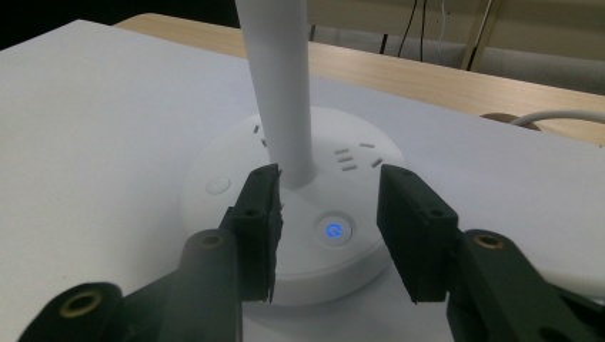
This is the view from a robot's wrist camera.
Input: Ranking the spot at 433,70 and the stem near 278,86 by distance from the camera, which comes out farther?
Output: spot at 433,70
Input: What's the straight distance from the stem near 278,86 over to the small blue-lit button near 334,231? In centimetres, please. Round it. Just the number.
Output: 6
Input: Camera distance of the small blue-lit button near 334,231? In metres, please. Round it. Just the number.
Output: 0.13
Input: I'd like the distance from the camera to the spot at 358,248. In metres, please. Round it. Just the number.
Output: 0.12
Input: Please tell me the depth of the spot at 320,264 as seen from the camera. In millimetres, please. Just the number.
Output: 119
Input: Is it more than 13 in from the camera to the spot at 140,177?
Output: No
